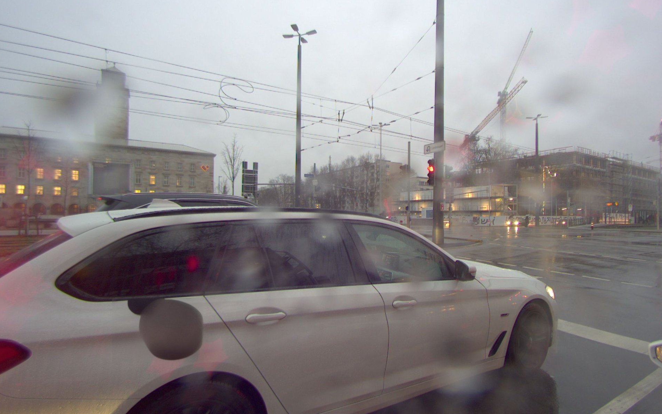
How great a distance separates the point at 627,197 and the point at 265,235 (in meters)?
85.1

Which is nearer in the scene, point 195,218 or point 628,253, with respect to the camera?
point 195,218

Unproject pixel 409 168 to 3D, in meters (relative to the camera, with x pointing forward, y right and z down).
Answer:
(15.20, 3.49, -1.65)

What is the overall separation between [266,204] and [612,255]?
13.1 meters

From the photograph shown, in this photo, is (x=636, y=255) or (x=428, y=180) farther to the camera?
(x=428, y=180)

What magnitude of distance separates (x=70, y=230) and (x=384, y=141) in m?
14.3

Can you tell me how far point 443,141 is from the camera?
14.3 m

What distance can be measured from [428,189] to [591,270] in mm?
7303

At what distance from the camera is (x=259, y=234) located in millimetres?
2195

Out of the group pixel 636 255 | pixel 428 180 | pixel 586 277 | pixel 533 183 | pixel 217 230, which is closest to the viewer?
pixel 217 230

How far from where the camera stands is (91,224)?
171cm

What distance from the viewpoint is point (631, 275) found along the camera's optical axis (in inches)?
293

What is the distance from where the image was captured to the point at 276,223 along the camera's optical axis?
221 centimetres

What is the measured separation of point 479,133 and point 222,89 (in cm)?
1410

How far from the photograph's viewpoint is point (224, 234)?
202cm

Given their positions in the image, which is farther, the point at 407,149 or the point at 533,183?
the point at 533,183

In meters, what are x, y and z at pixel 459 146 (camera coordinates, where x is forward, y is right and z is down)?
(14.32, 5.42, -2.42)

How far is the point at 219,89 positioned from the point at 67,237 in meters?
1.09

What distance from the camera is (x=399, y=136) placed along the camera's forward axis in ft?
49.1

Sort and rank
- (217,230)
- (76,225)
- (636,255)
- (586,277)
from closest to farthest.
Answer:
(76,225) → (217,230) → (586,277) → (636,255)

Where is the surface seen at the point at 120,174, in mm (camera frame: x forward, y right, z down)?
(47494, -29081, -4331)

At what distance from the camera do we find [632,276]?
24.0 ft

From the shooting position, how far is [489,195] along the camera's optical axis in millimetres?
74532
